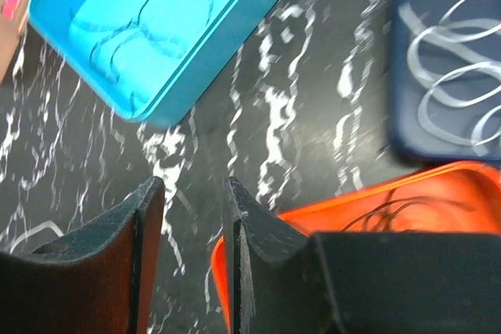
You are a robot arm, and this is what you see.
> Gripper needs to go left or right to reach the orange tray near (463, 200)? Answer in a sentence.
In the photo, the orange tray near (463, 200) is found to the right of the gripper.
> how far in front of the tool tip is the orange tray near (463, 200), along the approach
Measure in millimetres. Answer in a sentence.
Along the tool axis, the orange tray near (463, 200) sits beyond the tool tip by 40 mm.
